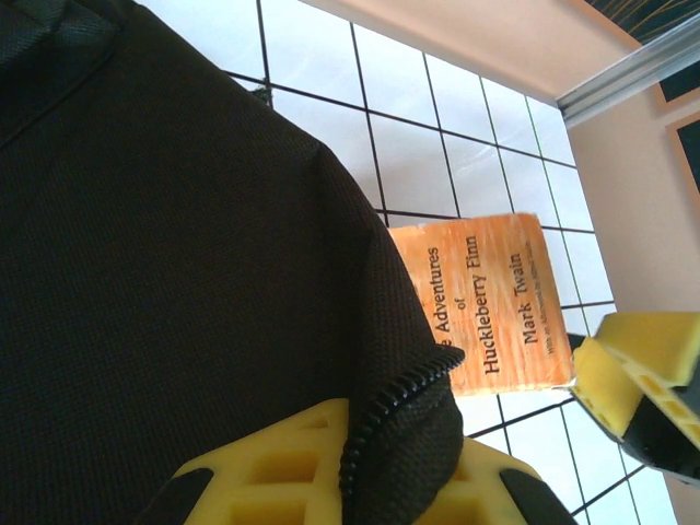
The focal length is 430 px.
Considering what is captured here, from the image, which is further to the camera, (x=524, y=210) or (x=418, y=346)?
(x=524, y=210)

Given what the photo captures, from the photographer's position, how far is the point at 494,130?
1.724 ft

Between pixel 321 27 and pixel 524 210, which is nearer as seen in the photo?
pixel 321 27

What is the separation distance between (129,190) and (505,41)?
522 millimetres

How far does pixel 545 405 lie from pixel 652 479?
0.738 feet

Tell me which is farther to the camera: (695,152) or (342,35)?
(695,152)

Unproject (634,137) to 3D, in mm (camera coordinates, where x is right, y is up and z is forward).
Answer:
(431, 192, 643)

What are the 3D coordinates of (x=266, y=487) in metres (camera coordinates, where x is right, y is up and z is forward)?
(-0.012, -0.031, 0.061)

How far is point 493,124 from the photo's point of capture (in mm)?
528

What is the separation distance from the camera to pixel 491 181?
49.1cm

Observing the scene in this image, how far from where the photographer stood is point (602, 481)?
1.517ft

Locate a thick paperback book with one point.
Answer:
[487, 305]

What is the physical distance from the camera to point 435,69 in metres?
0.485

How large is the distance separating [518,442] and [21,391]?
1.282 feet

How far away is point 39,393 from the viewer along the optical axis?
6.02 inches

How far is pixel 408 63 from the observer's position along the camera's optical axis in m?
0.458

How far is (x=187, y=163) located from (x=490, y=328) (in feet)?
0.600

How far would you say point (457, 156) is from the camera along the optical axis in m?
0.465
